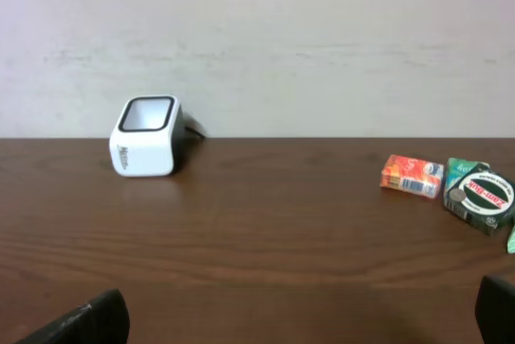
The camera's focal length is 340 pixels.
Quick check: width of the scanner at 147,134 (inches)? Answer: 5.3 inches
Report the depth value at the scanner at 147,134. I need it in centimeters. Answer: 48.4 centimeters
